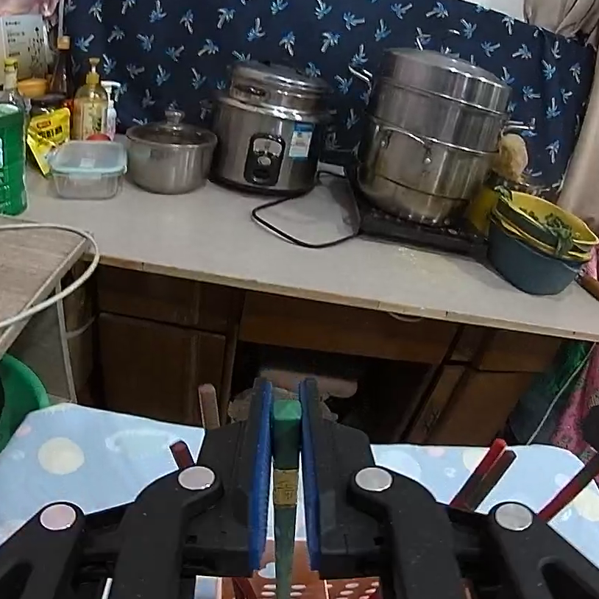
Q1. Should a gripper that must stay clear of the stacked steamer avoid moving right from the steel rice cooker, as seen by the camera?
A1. Yes.

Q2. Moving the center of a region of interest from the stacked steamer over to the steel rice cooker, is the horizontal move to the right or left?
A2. Left.

